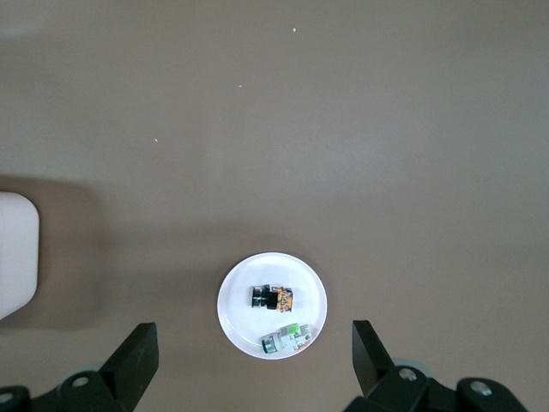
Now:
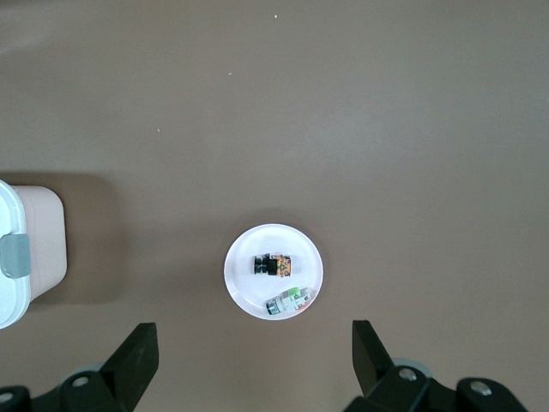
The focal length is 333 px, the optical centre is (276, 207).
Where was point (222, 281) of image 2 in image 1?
[214, 311]
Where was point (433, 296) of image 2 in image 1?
[442, 340]
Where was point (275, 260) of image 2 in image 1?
[276, 293]
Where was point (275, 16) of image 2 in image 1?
[294, 30]
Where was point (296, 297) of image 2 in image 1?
[296, 335]
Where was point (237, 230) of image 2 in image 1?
[235, 256]
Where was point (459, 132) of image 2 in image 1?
[478, 167]
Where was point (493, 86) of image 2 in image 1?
[515, 122]
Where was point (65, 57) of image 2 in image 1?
[57, 53]
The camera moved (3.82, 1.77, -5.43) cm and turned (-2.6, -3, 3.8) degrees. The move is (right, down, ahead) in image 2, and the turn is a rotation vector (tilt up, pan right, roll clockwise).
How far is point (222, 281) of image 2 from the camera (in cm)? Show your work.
Match in image 1: (214, 311)
Lens distortion: small
Corrected for the turn = (214, 311) rotated by (2.6, 3, -3.8) degrees = (239, 297)
Shift in x = 239 - 222 = 17 px
Pixels from centre = 239 - 276 = -37 px
Depth = (focal length × move right - pixels from centre × move ahead) / shift = (333 × 3.82 - (-37) × (-5.43)) / 17 = (1272.06 - 200.91) / 17 = 1071.15 / 17 = 63.0 cm
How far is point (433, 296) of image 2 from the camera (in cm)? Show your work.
Match in image 1: (442, 340)
Lens distortion: small
Corrected for the turn = (442, 340) rotated by (2.6, 3, -3.8) degrees = (470, 314)
Shift in x = 470 - 433 = 37 px
Pixels from centre = 470 - 276 = 194 px
Depth = (focal length × move right - pixels from centre × move ahead) / shift = (333 × 3.82 - 194 × (-5.43)) / 37 = (1272.06 - (-1053.42)) / 37 = 2325.48 / 37 = 62.9 cm
